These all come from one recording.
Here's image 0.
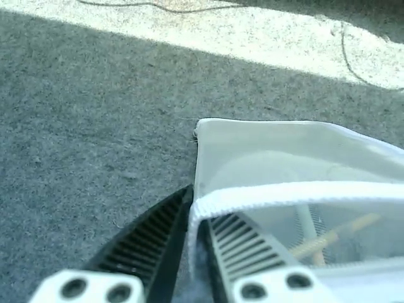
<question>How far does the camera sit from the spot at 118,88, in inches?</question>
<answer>11.3</answer>
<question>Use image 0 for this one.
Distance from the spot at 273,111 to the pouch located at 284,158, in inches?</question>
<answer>2.2</answer>
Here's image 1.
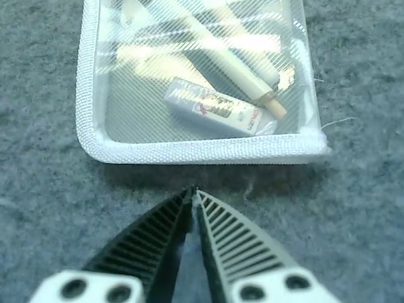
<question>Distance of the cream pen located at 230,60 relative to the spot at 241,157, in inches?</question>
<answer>2.5</answer>
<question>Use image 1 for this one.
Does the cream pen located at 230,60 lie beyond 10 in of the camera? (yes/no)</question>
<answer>no</answer>
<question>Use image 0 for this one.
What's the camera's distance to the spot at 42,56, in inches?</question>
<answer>11.3</answer>
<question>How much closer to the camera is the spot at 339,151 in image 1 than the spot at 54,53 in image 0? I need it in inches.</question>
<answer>5.3</answer>
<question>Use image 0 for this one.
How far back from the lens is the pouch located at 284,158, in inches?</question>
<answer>10.6</answer>
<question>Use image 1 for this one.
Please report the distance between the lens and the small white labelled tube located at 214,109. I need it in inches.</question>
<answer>6.2</answer>
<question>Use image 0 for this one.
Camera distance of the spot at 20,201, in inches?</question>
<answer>10.3</answer>
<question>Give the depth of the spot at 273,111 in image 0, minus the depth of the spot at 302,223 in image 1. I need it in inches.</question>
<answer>5.9</answer>
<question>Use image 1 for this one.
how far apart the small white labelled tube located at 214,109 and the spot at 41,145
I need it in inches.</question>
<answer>3.7</answer>
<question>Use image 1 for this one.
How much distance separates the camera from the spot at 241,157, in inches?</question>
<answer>5.3</answer>
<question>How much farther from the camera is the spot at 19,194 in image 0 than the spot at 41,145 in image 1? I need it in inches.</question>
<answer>4.2</answer>
